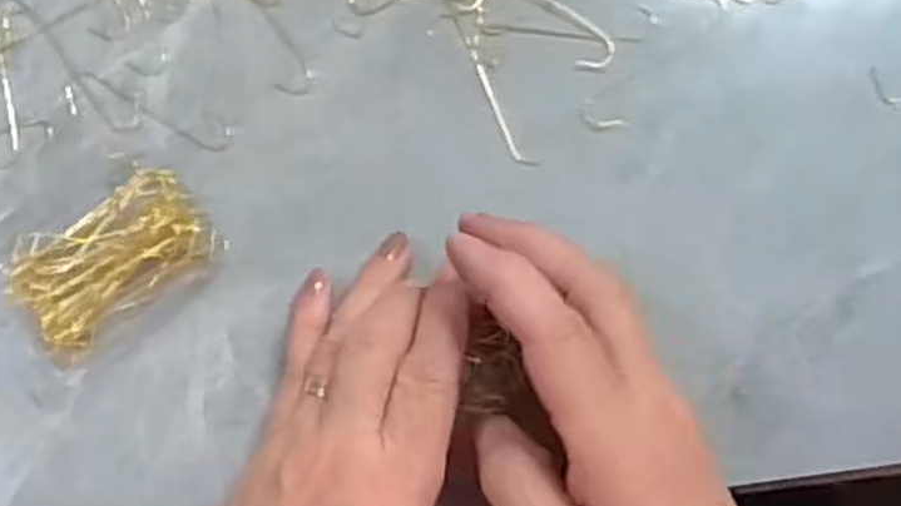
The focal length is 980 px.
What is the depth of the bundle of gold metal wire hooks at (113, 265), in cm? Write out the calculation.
Opposite edges: (27, 317), (194, 200)
Actual size ≈ 7.2 cm
Apparent size = sqrt((194 - 27)^2 + (317 - 200)^2) = 204 px
Depth = focal length * actual size / apparent size = 980 * 7.2 / 204 = 34.6 cm
